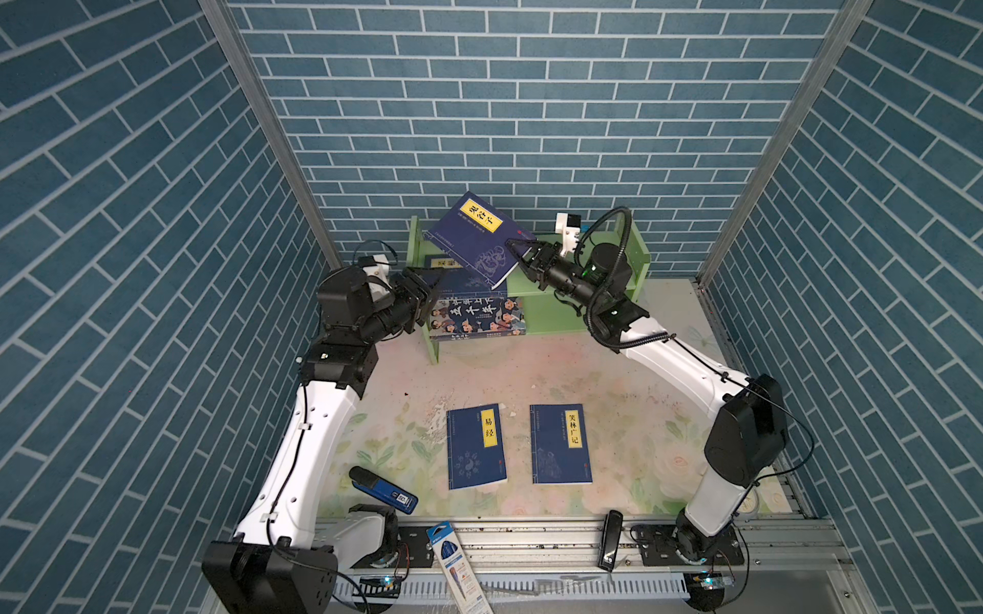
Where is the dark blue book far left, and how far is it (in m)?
(456, 419), 0.928 m
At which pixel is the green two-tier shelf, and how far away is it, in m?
(433, 350), 0.979 m
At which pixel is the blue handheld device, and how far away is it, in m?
(371, 483), 0.793 m
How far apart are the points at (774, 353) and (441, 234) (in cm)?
87.2
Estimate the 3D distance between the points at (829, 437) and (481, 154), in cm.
100.5
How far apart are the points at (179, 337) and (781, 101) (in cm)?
131.8
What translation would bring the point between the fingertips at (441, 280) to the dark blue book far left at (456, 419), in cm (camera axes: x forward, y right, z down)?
22.8, -0.3, 32.2
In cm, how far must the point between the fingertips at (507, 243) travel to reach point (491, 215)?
7.4
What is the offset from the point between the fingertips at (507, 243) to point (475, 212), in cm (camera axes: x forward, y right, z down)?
3.7, -6.5, -6.9
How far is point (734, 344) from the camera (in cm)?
113.1
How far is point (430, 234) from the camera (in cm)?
74.5
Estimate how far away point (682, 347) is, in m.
0.55
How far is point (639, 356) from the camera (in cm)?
59.1
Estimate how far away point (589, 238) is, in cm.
71.5
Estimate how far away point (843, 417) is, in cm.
75.4
